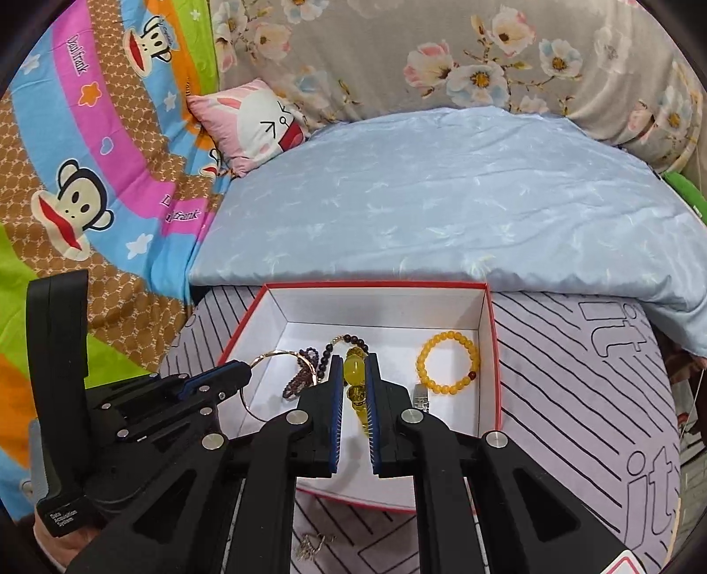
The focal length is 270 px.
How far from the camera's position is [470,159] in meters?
0.50

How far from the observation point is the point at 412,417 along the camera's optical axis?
75 mm

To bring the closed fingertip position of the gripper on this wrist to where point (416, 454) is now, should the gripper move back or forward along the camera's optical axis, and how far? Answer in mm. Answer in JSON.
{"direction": "back", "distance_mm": 65}

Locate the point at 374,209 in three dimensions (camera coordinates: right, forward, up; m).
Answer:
(0.029, 0.407, 0.134)

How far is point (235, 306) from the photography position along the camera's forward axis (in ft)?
1.23

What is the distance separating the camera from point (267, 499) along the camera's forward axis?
0.148 feet

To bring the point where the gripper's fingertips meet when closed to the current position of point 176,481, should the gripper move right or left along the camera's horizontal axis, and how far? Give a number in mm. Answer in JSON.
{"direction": "left", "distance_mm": 45}

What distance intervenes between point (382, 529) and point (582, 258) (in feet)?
1.17

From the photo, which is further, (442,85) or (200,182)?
(442,85)

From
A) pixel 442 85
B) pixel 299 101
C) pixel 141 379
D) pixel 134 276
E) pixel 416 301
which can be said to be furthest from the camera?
pixel 299 101

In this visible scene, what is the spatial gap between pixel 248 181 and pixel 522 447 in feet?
2.65

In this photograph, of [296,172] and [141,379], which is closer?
[141,379]

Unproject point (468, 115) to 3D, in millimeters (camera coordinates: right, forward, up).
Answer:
(373, 699, 596)

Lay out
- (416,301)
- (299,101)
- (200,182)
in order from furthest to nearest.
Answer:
(299,101) → (200,182) → (416,301)

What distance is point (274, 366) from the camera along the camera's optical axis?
11.35 inches

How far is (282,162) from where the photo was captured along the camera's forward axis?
728mm

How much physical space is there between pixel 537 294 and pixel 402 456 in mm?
289

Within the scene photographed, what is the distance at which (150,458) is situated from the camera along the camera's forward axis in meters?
0.07

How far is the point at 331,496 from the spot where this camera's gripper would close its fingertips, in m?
0.08

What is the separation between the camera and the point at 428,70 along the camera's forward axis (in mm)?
658

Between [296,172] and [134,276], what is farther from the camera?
[296,172]

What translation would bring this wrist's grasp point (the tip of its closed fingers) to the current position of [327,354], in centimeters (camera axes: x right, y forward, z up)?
(-3.0, 14.9, -2.3)

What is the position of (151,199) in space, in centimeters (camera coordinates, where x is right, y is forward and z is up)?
(-46.1, 46.5, 22.2)

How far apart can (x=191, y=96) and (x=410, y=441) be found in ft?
3.27

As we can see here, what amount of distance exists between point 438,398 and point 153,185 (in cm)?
71.1

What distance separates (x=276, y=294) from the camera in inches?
11.69

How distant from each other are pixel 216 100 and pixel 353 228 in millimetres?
717
